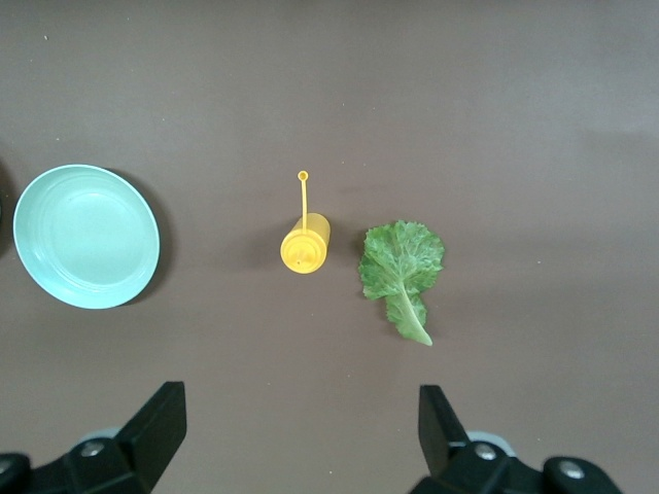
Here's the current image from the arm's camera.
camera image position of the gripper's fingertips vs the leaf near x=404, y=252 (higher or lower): Lower
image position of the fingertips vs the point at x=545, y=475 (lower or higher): Higher
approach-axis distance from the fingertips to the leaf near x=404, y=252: 37.4 cm
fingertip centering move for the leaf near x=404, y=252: Right by 11.1 cm; up by 1.1 cm
